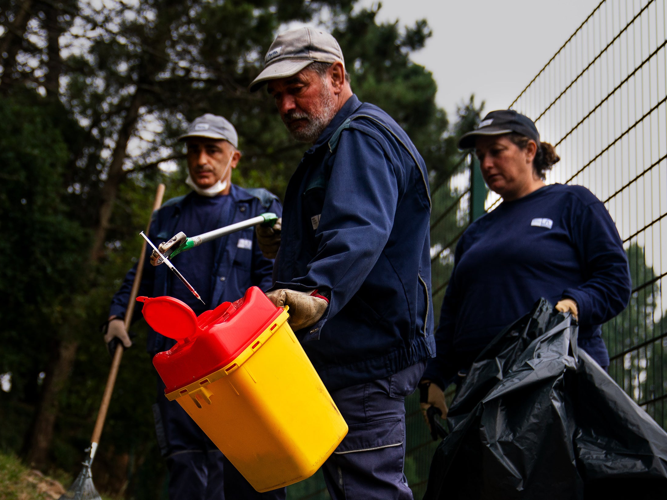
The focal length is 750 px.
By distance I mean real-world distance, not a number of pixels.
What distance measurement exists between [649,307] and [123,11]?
413 inches

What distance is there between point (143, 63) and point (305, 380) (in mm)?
11541

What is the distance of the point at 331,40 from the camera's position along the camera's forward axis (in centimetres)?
244

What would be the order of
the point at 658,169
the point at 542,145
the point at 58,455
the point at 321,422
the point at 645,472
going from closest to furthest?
the point at 321,422 < the point at 645,472 < the point at 658,169 < the point at 542,145 < the point at 58,455

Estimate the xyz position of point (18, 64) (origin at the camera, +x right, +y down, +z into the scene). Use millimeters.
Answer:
(-5346, -3153, 12804)

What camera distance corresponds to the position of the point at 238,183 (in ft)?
36.2

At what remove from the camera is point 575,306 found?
2.71 m

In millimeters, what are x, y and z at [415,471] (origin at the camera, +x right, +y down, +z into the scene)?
(511, 1385, 4689)

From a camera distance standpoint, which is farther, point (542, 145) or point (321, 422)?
point (542, 145)

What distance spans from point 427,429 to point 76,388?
10188 millimetres

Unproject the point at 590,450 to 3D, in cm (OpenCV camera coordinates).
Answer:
(80, 62, 232)

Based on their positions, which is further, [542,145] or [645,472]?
[542,145]

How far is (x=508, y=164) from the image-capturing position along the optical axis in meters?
3.26

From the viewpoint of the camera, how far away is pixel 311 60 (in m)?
2.34

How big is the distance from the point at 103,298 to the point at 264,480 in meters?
9.52

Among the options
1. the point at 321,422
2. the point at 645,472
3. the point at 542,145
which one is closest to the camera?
the point at 321,422

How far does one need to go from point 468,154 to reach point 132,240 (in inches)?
322

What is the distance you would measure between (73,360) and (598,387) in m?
12.4

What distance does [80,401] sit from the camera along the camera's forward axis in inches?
511

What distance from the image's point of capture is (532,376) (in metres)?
2.37

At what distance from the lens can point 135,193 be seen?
11.6 meters

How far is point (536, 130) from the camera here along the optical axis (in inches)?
132

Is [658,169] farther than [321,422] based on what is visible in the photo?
Yes
